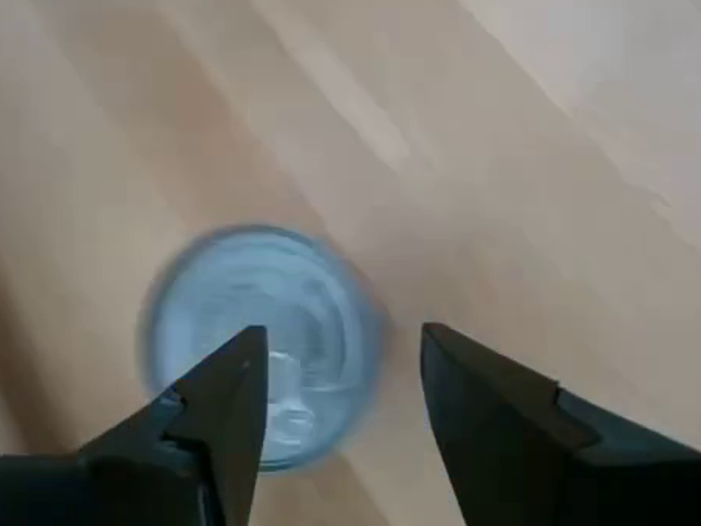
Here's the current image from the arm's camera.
Query: Which is closer: the lid at (304, 311), point (78, 259)?
Result: lid at (304, 311)
Query: how far is it the lid at (304, 311) to point (76, 47)
Report lengths in cm. Leave out the unit.
Result: 18.1
Query: Given point (36, 40) and point (608, 389), return the one closer to the camera.
Result: point (608, 389)
Query: what depth is point (325, 313) at
Report lengths in cm. Leave out the unit.
Result: 17.4
Query: How far off is point (307, 164) from whoever took this picture (cm)? Leave out the unit.
Result: 21.1
